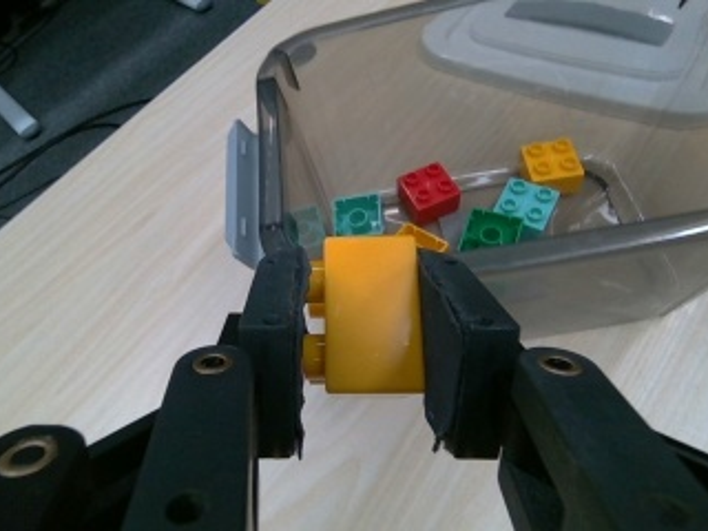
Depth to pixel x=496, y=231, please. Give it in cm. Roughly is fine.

30 centimetres.

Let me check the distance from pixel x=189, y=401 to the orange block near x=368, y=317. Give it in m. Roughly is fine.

0.05 metres.

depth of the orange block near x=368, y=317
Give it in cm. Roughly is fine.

10 centimetres.

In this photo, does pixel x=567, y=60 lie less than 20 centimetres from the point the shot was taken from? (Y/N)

N.

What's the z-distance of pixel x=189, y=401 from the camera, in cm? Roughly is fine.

6 centimetres.

